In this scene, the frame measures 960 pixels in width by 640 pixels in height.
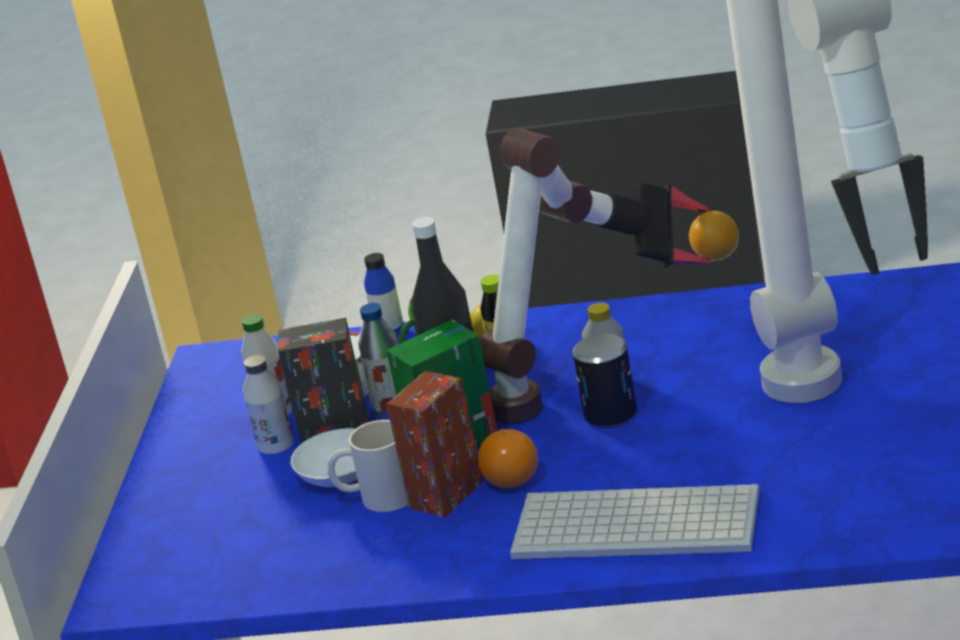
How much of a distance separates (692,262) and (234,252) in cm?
167.6

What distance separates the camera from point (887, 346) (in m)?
3.117

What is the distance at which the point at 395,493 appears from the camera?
295.6 cm

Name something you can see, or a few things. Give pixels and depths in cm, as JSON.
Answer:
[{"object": "bottle", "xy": [376, 358], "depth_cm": 312.1}]

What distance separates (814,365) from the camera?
302.5cm

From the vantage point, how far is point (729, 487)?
9.347 feet

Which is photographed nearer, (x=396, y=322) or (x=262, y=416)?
(x=262, y=416)

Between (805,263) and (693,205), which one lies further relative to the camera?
(693,205)

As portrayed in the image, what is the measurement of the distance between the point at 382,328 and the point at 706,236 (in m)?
0.512

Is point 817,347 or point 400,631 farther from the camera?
point 400,631

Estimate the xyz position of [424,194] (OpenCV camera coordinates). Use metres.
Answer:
(-0.138, -0.311, 5.585)

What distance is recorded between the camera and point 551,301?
482.5cm

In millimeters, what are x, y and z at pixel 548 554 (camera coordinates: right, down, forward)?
(85, 292, 2805)

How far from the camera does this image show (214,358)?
342.2 centimetres

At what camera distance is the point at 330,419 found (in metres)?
3.123

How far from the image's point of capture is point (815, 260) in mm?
4943

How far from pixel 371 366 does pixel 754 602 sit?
1080 millimetres

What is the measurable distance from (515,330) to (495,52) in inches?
132.00
